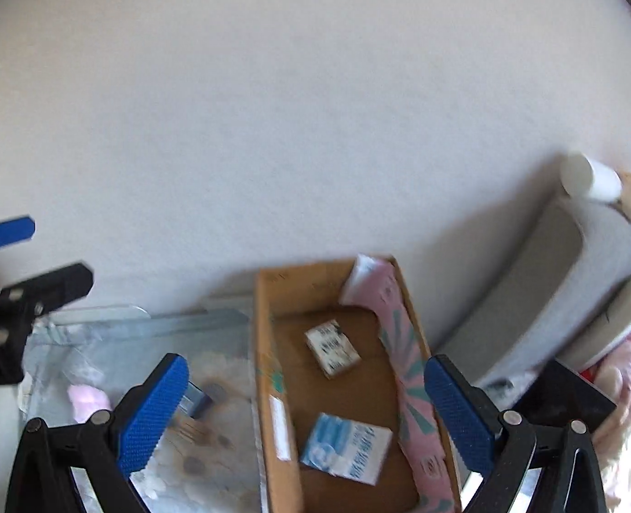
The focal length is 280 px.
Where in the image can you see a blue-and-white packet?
[347,448]

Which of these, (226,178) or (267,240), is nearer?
(226,178)

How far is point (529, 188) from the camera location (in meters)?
0.28

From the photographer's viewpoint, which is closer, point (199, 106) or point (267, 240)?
point (199, 106)

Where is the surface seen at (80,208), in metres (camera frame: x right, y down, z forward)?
(-0.253, -0.058, 0.217)

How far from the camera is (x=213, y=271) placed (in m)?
0.34

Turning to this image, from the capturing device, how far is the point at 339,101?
0.726 feet

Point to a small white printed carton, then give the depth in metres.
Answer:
(332, 349), 0.317 metres

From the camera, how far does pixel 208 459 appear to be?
0.797 feet

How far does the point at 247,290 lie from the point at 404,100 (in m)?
0.31

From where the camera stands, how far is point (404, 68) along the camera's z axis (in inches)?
7.85

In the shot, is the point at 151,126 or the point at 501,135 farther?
the point at 501,135

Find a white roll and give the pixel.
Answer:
(589, 178)

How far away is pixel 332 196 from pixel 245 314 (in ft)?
0.66

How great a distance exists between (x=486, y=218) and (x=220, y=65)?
0.34 meters

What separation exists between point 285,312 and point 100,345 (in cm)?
31.0

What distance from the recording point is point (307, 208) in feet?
0.98

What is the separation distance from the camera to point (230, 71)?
0.617 ft

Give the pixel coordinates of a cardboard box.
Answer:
(265, 377)

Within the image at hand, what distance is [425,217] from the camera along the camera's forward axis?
312 mm

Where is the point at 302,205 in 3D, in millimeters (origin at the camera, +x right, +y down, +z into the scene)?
(-13, -54, 294)
